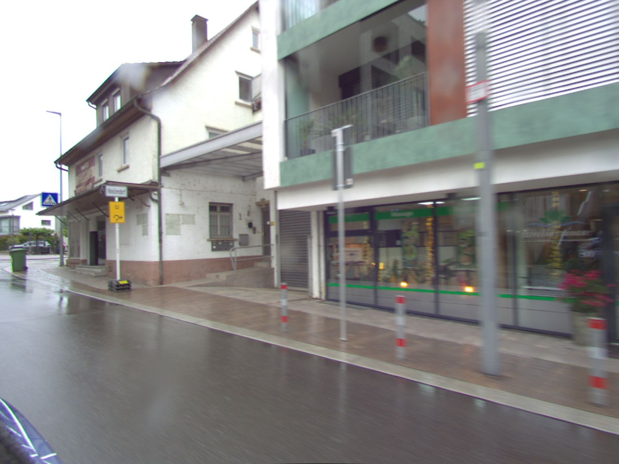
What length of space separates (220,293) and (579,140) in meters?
9.11

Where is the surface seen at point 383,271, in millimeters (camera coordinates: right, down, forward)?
(1762, 923, 9158)

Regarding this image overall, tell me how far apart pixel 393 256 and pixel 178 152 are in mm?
7207

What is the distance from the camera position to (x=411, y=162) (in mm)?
6553

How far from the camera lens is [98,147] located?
56.1 feet

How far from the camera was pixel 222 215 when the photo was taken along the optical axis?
47.5 feet

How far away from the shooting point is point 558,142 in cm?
523

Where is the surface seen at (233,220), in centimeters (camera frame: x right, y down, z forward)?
(-283, -41, 1460)

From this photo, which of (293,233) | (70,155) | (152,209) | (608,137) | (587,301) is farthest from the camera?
(70,155)

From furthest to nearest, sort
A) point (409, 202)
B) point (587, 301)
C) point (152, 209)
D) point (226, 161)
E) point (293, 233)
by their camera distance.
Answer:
1. point (293, 233)
2. point (152, 209)
3. point (226, 161)
4. point (409, 202)
5. point (587, 301)

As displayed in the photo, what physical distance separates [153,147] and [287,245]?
5439 millimetres

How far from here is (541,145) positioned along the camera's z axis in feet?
17.7

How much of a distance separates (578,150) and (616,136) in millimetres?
422

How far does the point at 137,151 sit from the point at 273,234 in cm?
639

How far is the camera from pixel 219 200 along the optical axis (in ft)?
46.4

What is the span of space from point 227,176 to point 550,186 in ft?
35.9

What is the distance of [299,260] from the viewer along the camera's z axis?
13.3 m

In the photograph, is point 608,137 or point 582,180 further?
point 582,180

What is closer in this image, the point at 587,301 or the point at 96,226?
the point at 587,301

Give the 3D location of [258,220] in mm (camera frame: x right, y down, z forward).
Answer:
(-2013, -418, 15267)

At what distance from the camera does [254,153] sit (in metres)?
11.2

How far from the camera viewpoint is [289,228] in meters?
13.7
